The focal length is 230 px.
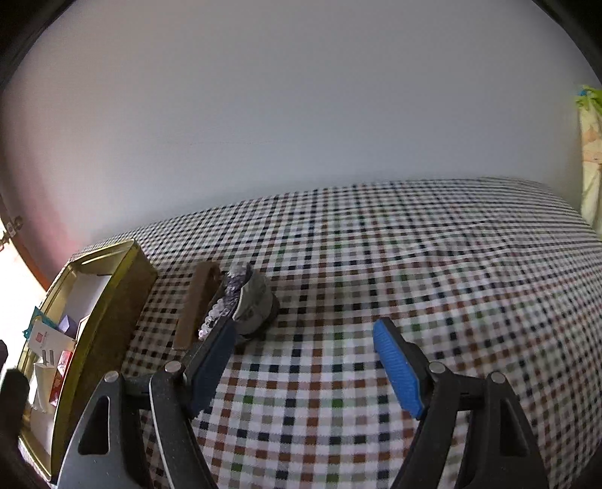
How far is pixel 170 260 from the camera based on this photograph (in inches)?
9.88

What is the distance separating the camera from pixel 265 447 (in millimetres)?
97

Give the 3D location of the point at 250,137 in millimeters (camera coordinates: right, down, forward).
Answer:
(-76, -170, 292)

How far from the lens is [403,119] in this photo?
0.903ft

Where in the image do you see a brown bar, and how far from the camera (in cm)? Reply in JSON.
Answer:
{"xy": [198, 309], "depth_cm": 15.5}

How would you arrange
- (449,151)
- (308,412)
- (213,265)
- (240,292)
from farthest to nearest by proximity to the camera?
(449,151) > (213,265) > (240,292) > (308,412)

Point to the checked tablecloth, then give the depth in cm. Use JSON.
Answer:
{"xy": [414, 263], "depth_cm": 18.4}

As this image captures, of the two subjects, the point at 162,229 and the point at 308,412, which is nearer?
the point at 308,412

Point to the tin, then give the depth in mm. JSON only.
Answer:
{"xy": [109, 309], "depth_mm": 151}

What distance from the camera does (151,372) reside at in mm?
140

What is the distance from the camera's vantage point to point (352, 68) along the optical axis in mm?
229

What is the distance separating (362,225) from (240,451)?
22.7 cm

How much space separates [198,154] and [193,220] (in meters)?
0.103

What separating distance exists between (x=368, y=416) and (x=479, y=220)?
24.1 cm

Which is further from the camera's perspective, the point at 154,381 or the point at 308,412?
the point at 308,412

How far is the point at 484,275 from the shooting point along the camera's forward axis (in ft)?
0.514

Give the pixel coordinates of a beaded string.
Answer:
(220, 305)

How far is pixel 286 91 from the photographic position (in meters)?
0.251

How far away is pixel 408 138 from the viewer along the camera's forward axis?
295 mm

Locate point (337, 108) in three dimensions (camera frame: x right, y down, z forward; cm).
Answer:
(4.6, -20.4, 26.9)

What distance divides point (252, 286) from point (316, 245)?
9.5 centimetres
